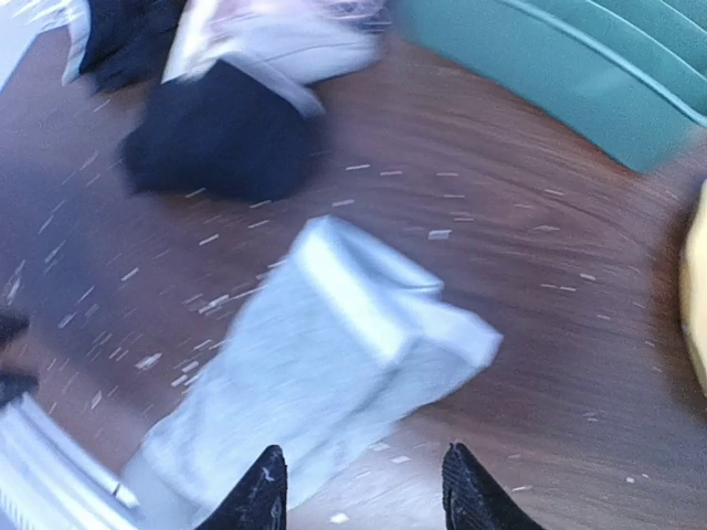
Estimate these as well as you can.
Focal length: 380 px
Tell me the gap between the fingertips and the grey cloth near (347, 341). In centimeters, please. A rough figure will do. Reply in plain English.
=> It's 9 centimeters.
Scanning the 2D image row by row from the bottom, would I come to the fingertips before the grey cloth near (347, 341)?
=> Yes.
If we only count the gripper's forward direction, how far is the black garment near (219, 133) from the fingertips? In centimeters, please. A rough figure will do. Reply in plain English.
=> 14 centimeters or so.
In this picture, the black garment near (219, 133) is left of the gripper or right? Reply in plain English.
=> Left, no doubt.
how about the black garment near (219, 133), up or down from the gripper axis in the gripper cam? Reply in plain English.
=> Up.
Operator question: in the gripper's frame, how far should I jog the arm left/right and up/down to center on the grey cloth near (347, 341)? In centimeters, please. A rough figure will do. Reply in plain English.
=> Move 1 centimeter left and 2 centimeters down.
